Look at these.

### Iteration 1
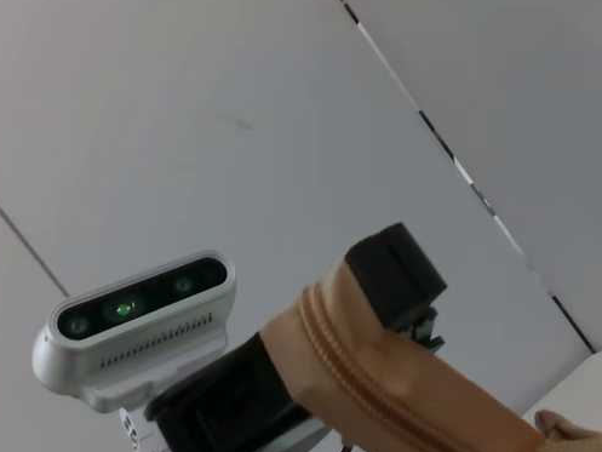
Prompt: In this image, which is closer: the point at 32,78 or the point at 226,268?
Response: the point at 226,268


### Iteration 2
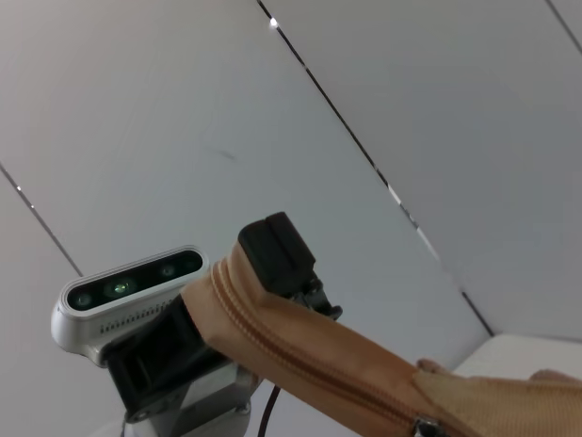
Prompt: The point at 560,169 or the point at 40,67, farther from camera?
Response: the point at 40,67

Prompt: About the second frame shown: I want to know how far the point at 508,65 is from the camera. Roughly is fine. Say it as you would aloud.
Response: twenty-one inches

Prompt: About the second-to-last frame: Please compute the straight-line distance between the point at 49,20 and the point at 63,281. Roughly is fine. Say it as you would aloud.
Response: ten inches

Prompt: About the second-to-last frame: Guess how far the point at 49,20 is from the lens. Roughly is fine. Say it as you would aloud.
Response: twenty-eight inches

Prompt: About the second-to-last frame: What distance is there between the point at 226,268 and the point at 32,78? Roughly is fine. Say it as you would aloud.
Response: eighteen inches

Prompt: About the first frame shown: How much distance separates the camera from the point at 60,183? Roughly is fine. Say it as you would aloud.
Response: twenty-eight inches

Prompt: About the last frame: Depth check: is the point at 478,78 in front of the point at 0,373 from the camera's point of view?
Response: yes

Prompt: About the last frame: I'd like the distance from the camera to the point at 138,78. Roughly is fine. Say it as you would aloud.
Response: twenty-nine inches

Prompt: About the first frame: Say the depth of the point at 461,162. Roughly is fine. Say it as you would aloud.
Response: thirty inches

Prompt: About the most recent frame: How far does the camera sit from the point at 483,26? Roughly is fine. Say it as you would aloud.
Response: twenty-one inches

